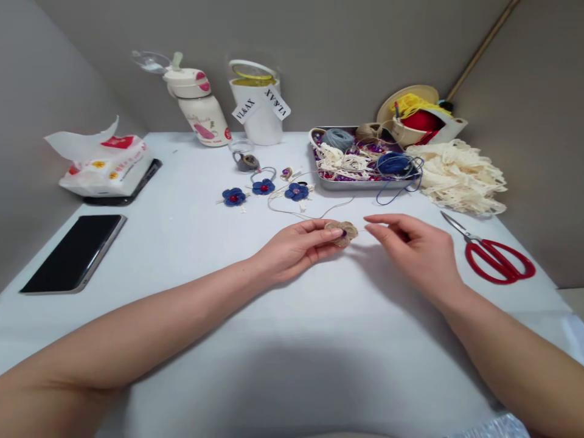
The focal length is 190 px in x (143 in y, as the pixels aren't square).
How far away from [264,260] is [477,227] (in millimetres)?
384

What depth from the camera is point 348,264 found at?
28.8cm

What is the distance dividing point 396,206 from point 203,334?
1.288 ft

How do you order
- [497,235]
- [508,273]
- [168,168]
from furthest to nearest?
[168,168] → [497,235] → [508,273]

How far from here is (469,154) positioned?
35.0 cm

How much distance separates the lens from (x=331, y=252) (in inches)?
10.34

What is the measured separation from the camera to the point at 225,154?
0.477m

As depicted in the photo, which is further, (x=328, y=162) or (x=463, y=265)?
(x=328, y=162)

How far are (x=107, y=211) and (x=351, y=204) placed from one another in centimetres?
45.6

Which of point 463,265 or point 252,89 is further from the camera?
point 252,89

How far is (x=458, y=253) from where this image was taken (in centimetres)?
29.8

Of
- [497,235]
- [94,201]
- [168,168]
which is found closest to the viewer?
[497,235]

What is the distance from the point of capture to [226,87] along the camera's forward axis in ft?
1.287

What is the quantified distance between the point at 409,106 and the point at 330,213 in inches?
15.74

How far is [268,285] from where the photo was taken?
0.763 feet

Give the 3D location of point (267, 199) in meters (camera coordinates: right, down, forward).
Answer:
(-0.047, -0.050, 0.372)

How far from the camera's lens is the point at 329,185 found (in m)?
0.371

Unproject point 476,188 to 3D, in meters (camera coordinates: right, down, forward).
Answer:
(0.313, -0.068, 0.306)

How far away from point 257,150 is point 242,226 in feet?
0.942

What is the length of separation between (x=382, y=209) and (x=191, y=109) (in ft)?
1.563

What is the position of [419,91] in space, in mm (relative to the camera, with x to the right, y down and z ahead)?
(292, -387, 419)

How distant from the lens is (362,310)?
24.9 centimetres

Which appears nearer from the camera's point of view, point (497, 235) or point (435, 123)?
point (497, 235)
